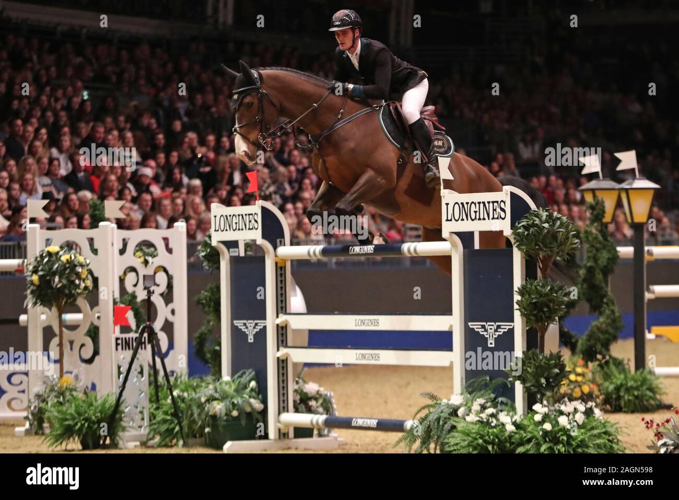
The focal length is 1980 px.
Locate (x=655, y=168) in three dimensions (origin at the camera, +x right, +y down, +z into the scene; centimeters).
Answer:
(583, -150, 3659)

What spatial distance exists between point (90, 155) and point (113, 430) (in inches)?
366

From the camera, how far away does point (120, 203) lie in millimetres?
13969

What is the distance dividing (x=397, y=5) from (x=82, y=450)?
85.1 ft

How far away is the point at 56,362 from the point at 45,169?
4.91m

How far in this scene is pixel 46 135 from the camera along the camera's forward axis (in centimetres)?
2214

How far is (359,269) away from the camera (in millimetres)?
22828

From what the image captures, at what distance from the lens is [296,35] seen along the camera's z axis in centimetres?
3441

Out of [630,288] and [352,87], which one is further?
[630,288]

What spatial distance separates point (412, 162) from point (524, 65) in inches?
1043

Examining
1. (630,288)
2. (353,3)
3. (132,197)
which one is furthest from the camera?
(353,3)

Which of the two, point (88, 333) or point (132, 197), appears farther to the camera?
point (132, 197)

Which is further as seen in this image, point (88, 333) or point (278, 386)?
point (88, 333)

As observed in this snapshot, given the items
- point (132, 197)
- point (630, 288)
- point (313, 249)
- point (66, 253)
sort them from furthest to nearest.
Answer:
point (630, 288)
point (132, 197)
point (66, 253)
point (313, 249)

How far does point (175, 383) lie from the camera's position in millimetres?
13687

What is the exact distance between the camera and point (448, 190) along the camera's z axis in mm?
10844

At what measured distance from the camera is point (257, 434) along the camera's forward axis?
40.9 feet

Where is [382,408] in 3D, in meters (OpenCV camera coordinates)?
(0.36, 1.32, 16.56)

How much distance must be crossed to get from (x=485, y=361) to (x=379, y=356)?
1017 millimetres

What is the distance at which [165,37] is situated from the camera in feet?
98.9

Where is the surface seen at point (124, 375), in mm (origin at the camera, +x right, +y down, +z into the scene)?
(-1392, 811, 12805)

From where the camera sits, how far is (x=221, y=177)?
2403 cm

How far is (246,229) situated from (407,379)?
331 inches
